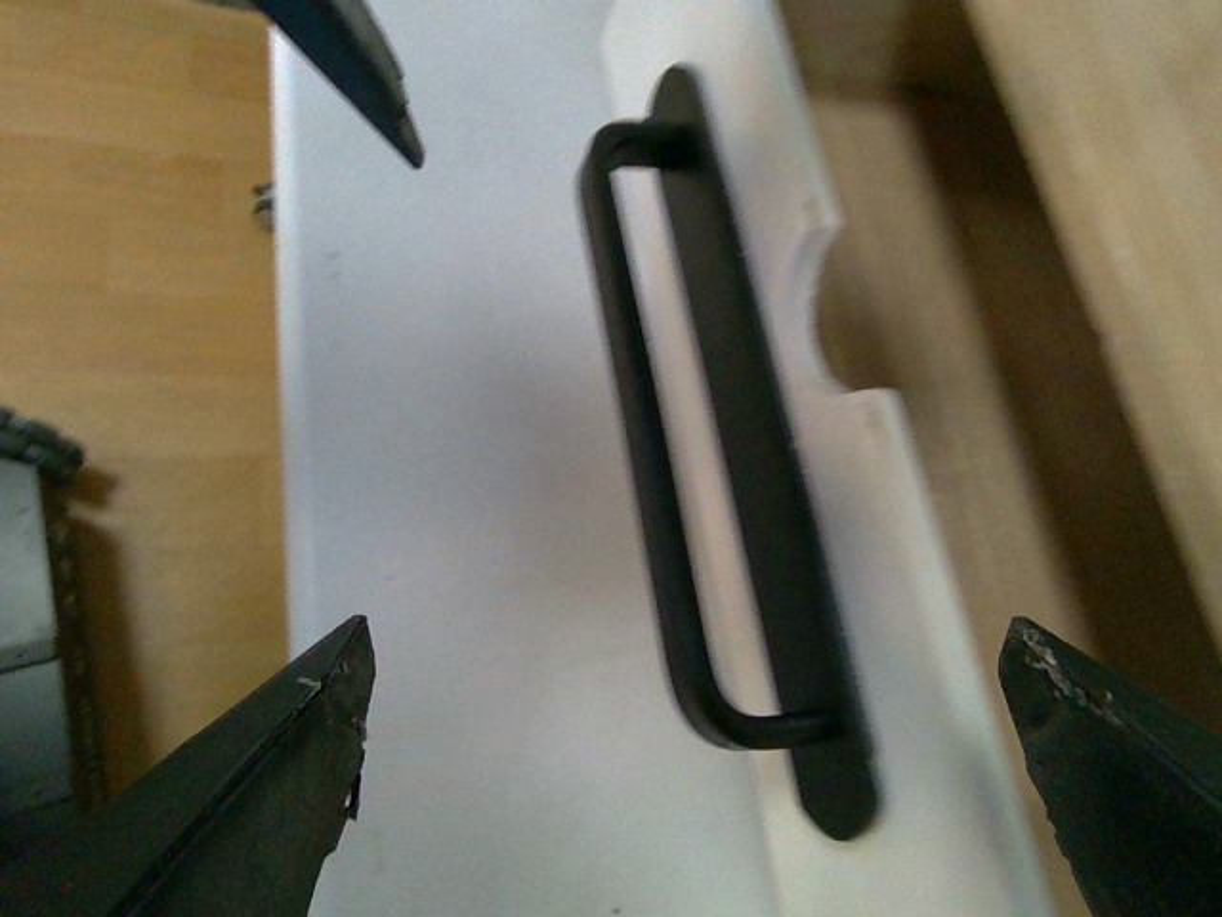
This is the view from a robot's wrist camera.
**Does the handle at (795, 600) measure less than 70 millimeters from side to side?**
yep

